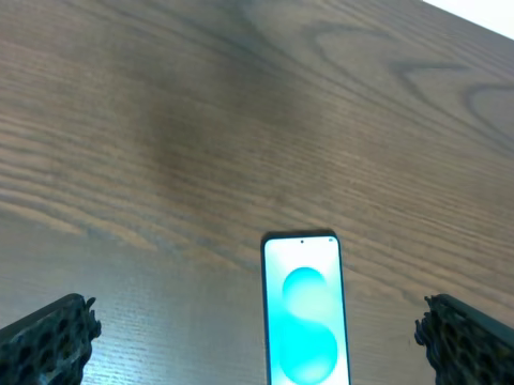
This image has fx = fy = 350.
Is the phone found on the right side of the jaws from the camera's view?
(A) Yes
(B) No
A

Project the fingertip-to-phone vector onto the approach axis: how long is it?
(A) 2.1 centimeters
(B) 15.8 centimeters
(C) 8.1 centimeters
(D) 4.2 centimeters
B

